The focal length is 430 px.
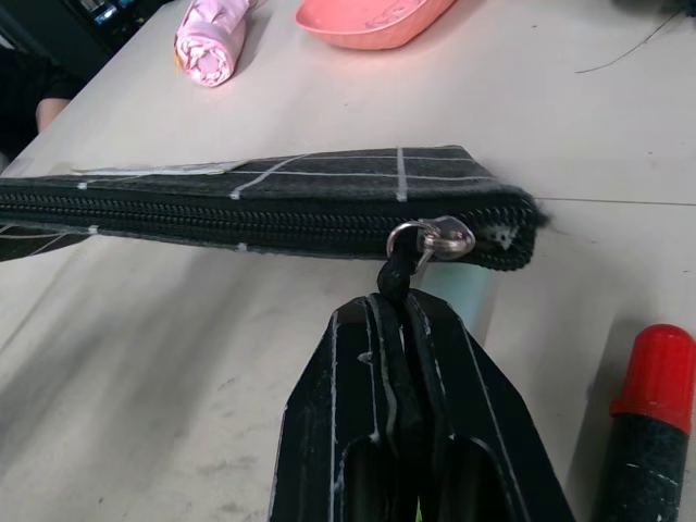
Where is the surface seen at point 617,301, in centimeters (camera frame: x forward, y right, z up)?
(15.8, 10.3, -1.5)

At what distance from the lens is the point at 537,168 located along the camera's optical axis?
207mm

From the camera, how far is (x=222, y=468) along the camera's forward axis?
0.186 meters

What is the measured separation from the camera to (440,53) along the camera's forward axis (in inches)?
11.64

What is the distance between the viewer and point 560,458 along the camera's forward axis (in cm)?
14.0

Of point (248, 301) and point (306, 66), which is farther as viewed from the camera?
point (306, 66)

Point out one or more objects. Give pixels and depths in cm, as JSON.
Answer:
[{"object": "slim red-capped black marker", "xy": [641, 436], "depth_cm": 12.6}]

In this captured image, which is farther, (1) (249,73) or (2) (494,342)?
(1) (249,73)

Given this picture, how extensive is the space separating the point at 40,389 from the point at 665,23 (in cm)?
41.6

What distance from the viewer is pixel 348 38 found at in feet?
1.071

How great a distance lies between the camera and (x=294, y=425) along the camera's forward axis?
2.40 inches

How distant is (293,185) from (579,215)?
14.0 cm

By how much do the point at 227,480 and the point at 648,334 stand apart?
16.9 cm

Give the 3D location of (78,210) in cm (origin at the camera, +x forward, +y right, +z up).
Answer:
(11.3, -6.9, 1.4)

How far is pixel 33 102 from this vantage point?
2.761 ft

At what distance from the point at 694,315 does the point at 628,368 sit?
1.28 inches

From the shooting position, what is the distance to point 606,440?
13.9 cm

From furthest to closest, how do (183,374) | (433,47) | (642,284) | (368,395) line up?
(433,47) → (183,374) → (642,284) → (368,395)
